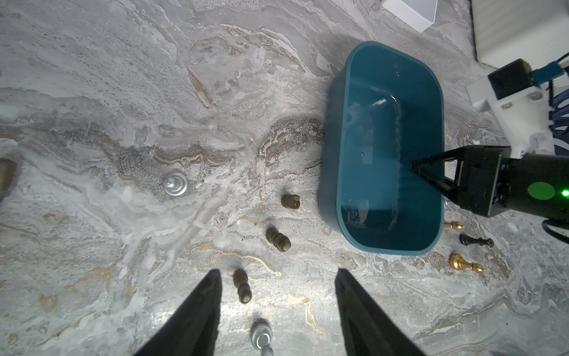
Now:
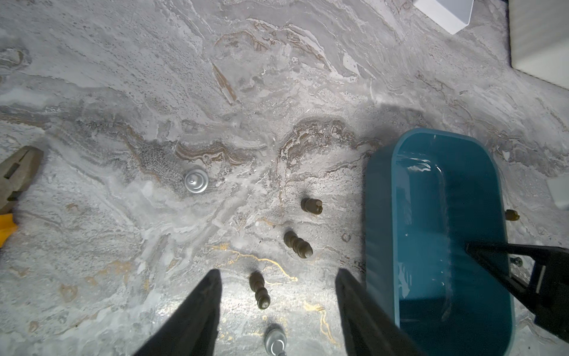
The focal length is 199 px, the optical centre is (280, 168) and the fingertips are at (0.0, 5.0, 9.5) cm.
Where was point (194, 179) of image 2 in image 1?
[170, 181]
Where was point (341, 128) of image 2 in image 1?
[318, 126]
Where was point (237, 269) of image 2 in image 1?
[220, 268]
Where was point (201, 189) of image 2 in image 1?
[180, 191]
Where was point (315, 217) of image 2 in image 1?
[295, 213]
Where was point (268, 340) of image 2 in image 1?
[254, 335]
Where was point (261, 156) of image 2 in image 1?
[240, 157]
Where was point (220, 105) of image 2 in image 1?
[196, 109]
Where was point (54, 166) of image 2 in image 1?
[29, 177]
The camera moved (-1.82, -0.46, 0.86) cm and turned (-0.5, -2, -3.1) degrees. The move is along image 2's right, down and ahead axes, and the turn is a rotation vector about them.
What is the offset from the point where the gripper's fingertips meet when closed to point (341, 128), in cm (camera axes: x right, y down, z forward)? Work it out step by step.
Same point in image 1: (318, 126)
Lens distortion: small, but non-square pixels can throw off triangulation
Estimated depth ≈ 27.9 cm
Right of the camera ≈ 8.6 cm
Down from the camera ≈ -5.2 cm
Offset = (right, down, depth) - fingertips = (8.6, -5.2, 27.9) - (0.0, 5.0, 9.5) = (8.6, -10.2, 18.4) cm
Between the fingers? no
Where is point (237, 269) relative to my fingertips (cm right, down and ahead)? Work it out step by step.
Same point in image 1: (220, 268)
Lens distortion: small
Corrected for the turn = (220, 268) rotated by (0.5, 2, 3.1) degrees = (223, 262)
Disparity in x = 223 - 237 = -14 px
Pixels from centre = 223 - 280 = -57 px
Depth = (focal length · move right - pixels from centre · move ahead) / disparity = (199 · (-1.82) - (-57) · 0.86) / (-14) = (-362.18 - (-49.02)) / (-14) = -313.16 / (-14) = 22.4 cm
Right of the camera ≈ -4.8 cm
Down from the camera ≈ 10.7 cm
Offset = (right, down, depth) - fingertips = (-4.8, 10.7, 22.4) - (0.0, 5.0, 9.5) = (-4.8, 5.7, 12.9) cm
Between the fingers? no
